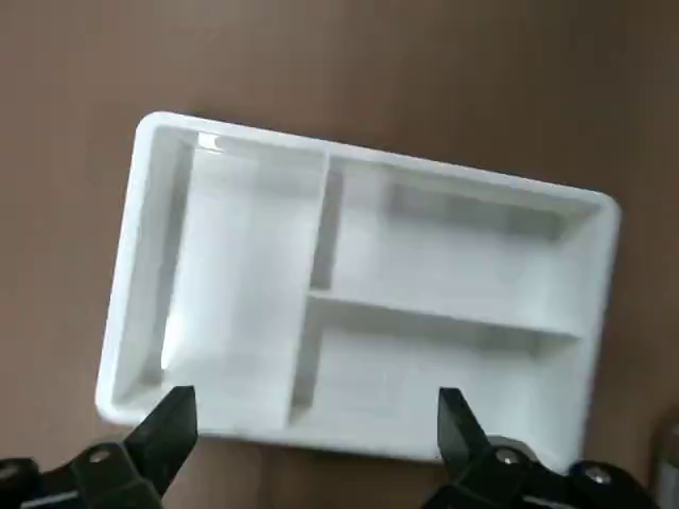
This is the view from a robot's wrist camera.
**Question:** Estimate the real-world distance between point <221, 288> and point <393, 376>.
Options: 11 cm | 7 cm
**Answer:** 11 cm

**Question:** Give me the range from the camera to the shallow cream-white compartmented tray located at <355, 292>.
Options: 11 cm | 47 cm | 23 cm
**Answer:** 23 cm

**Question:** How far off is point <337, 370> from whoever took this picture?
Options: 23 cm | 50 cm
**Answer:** 23 cm

